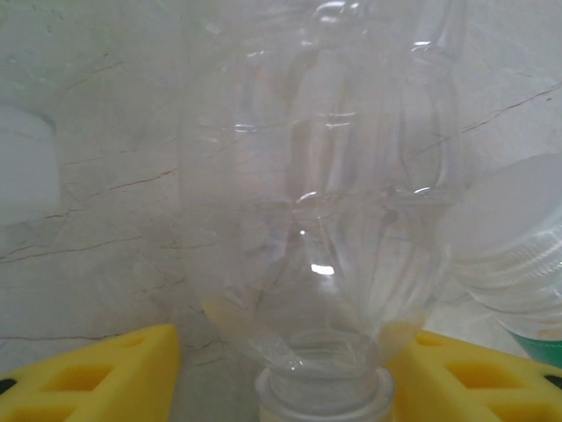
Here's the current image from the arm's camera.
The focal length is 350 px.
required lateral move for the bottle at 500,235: right
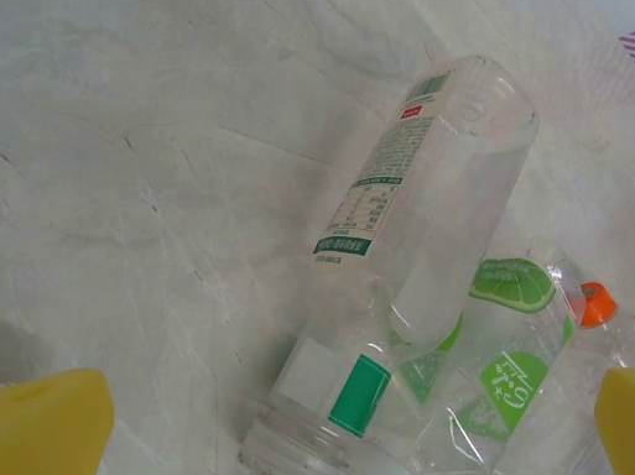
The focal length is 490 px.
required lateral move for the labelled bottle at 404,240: right
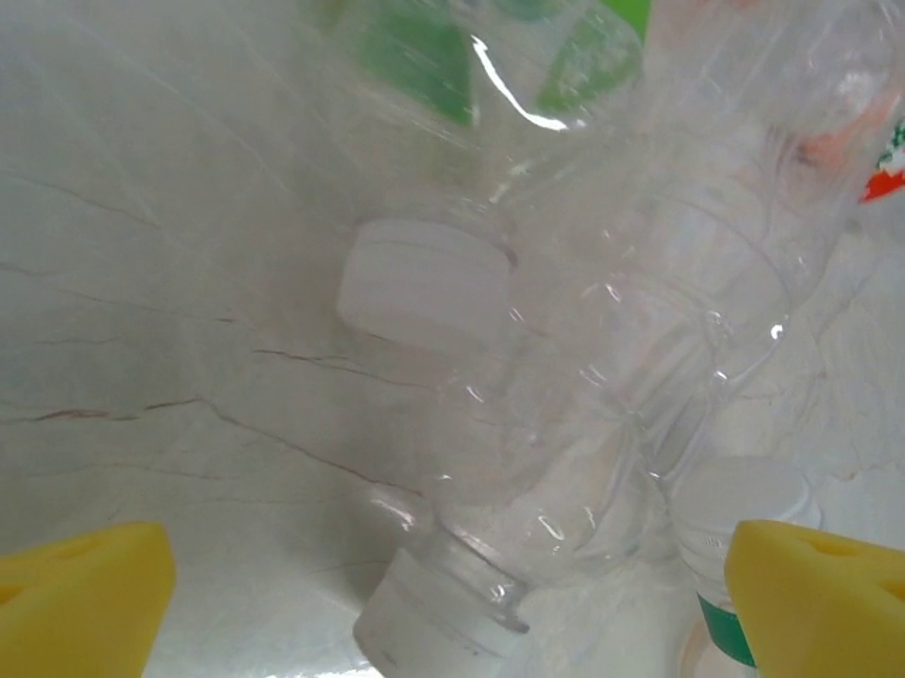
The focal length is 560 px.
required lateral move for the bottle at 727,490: right
